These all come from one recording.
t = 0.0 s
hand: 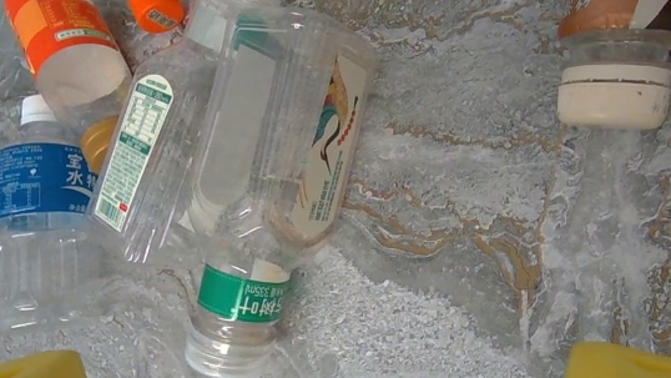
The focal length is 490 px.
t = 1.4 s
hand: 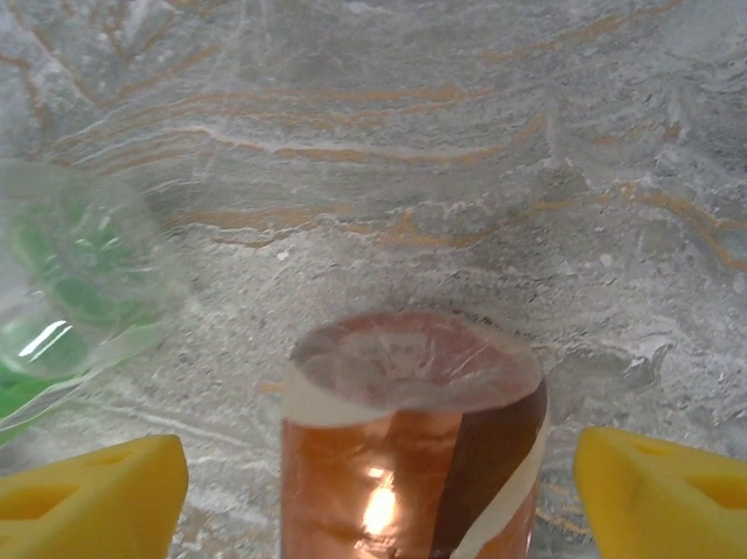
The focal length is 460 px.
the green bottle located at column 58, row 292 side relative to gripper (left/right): left
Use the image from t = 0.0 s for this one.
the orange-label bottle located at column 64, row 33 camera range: 307 millimeters
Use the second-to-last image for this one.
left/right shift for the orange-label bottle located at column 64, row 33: 163 millimeters to the left
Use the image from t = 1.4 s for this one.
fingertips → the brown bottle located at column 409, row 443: 17 millimeters
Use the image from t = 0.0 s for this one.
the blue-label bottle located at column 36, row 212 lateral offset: 177 millimeters to the left
